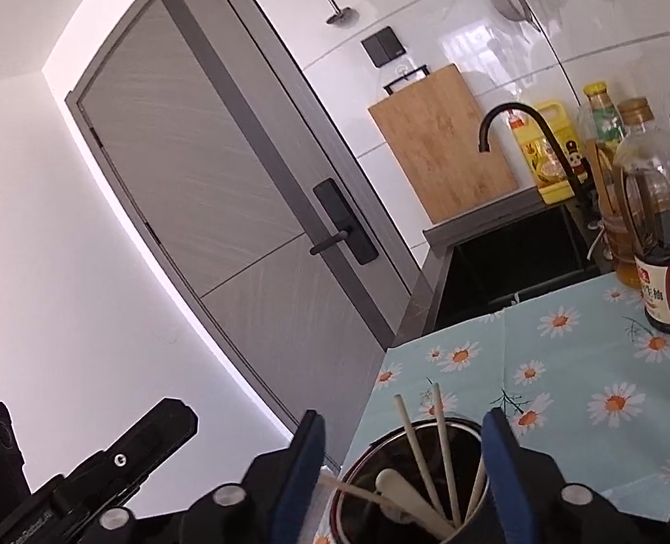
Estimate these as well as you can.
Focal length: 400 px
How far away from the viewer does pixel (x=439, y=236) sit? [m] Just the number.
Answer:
1.07
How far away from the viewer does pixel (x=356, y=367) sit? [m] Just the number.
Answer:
1.46
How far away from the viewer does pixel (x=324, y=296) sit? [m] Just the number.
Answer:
1.36
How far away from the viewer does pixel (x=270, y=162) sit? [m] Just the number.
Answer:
1.21
